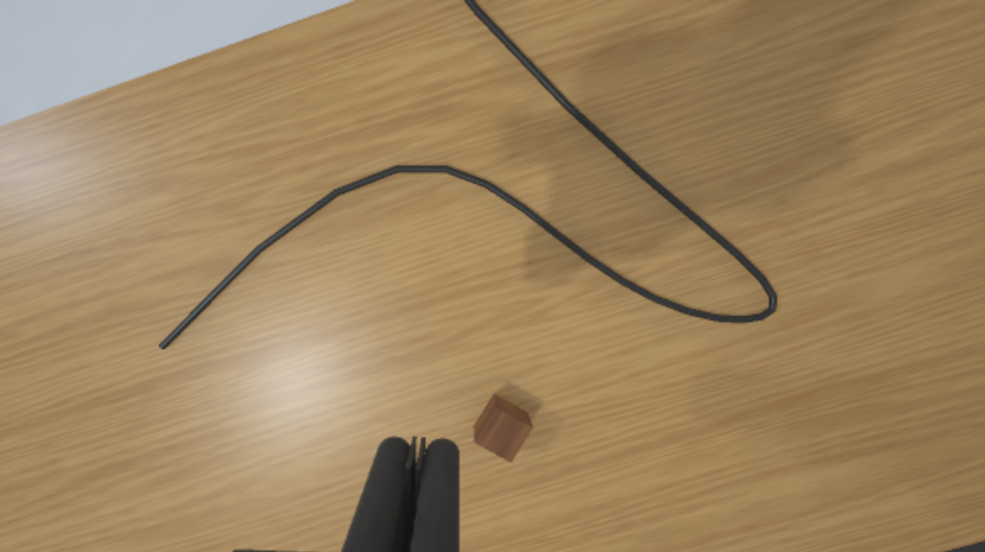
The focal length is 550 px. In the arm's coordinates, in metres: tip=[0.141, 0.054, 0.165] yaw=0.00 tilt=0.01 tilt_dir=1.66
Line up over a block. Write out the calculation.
Block: at (502, 427)
Spot straight below the gripper: (439, 352)
Error right in the image ≈ 0.028 m
Error up in the image ≈ -0.028 m
Image right, in the arm's axes = (cos(yaw), sin(yaw)) = (cos(0.00), sin(0.00)) = (1.000, 0.000)
Image up, in the arm's axes = (-sin(yaw), cos(yaw)) = (0.000, 1.000)
Move = error right · image right + error up · image up = 0.028 · (1.000, 0.000) + (-0.028) · (0.000, 1.000) = (0.028, -0.028) m
Goal = tip + move = (0.141, 0.054) + (0.028, -0.028) = (0.169, 0.026) m
Distance to move = √(0.028² + (-0.028)²) = 0.040 m
Lined up to begin with (within 0.02 m)? 0.040 ≥ 0.02, so no
